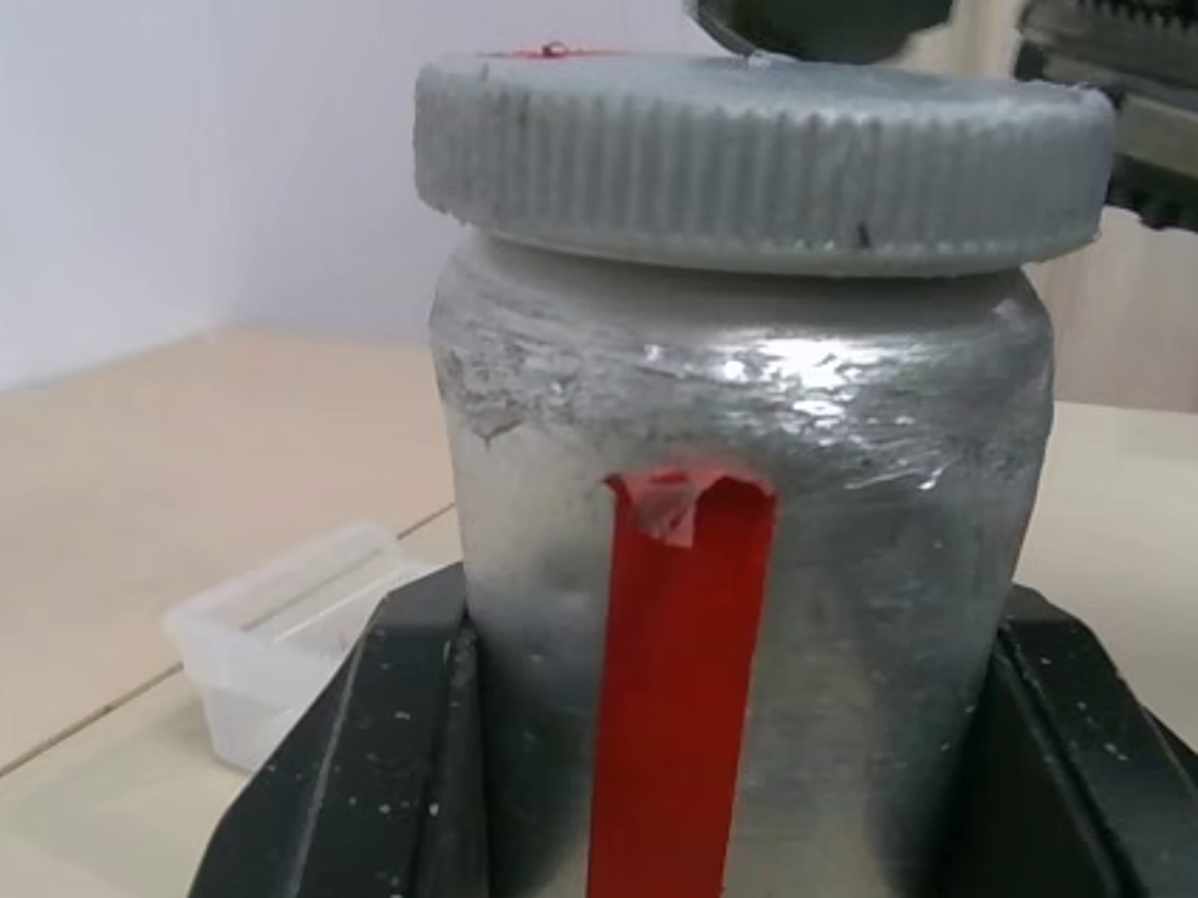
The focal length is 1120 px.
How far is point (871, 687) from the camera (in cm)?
6.9
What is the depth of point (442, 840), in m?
0.06
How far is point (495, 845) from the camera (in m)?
0.08
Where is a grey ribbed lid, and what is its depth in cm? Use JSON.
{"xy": [724, 165], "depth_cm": 5.8}
